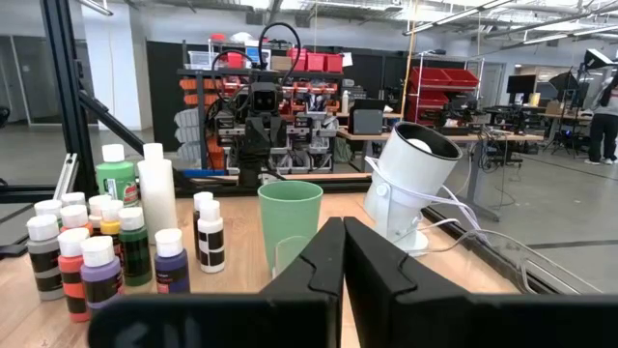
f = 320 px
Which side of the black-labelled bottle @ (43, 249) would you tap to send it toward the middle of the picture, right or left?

Left

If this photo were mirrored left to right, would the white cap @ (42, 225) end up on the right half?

Yes

